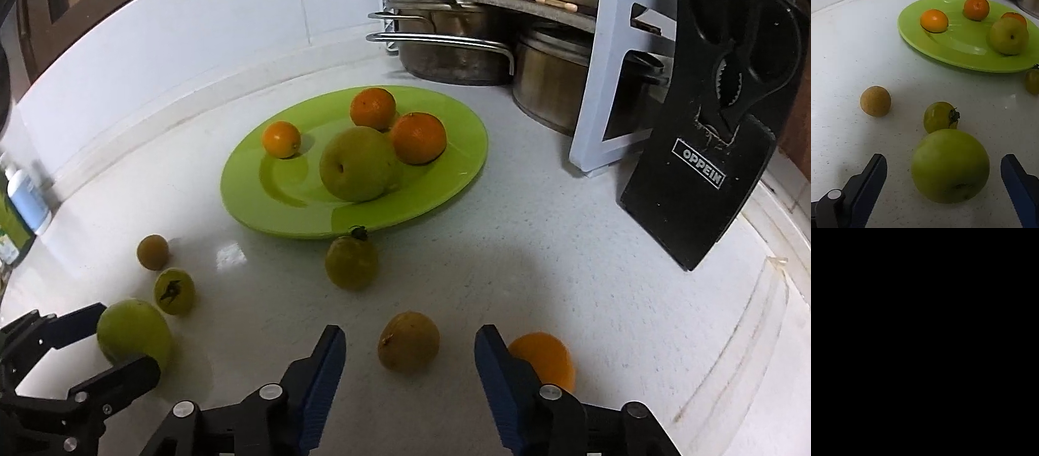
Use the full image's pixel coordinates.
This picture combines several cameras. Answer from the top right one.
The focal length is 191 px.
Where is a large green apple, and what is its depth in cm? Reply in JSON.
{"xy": [950, 165], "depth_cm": 10.2}
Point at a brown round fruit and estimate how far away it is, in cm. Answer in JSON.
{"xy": [875, 101], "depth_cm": 15.4}
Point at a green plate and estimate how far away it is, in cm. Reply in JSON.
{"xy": [965, 57], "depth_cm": 20.8}
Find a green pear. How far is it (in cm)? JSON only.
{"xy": [1008, 36], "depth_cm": 20.5}
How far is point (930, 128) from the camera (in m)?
0.147
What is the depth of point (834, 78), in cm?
19.4
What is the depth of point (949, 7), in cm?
30.5
